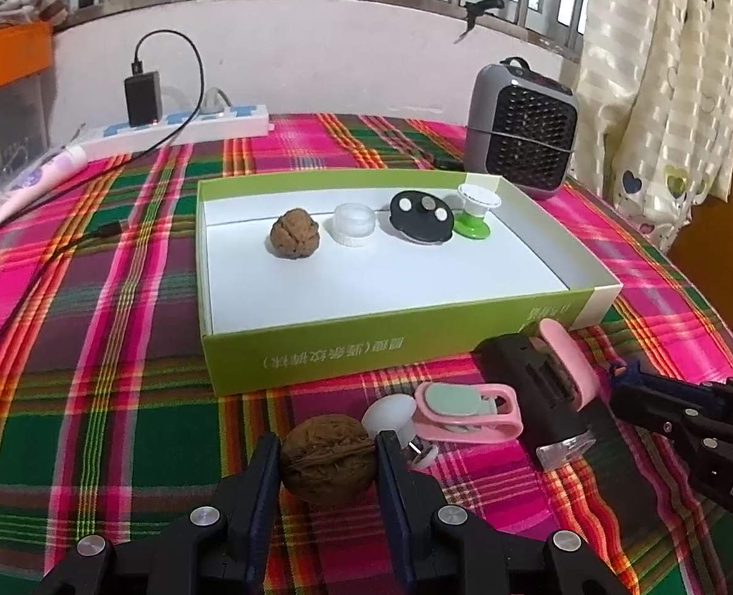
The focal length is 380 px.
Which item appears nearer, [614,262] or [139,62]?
[614,262]

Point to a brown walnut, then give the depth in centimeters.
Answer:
(328, 459), 9.9 centimeters

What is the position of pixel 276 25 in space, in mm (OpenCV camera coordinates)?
(-119, -417, 460)

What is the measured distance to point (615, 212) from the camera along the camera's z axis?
1.428 ft

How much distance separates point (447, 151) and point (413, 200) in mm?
238

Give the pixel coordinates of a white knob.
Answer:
(392, 417)

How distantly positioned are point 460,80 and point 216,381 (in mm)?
656

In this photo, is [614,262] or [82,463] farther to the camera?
[614,262]

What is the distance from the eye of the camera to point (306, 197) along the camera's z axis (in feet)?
0.839

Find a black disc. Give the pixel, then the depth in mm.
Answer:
[421,217], 257 mm

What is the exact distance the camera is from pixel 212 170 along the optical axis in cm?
32.0

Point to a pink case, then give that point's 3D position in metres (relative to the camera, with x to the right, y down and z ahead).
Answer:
[569, 371], at (0.096, 0.031, 0.160)

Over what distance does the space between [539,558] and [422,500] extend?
3.1 cm

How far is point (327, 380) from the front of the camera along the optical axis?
0.162 metres

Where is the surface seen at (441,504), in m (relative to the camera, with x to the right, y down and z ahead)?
(0.018, 0.047, 0.078)

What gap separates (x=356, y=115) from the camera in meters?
0.539

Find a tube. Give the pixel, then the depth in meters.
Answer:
[28, 184], 0.255 meters

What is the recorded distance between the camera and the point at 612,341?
217 mm

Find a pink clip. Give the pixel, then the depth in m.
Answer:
(470, 414), 0.135 m

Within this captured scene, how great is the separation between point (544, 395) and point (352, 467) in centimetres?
9.6

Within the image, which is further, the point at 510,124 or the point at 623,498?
the point at 510,124

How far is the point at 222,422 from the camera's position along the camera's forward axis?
0.456ft

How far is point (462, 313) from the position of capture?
6.27 inches
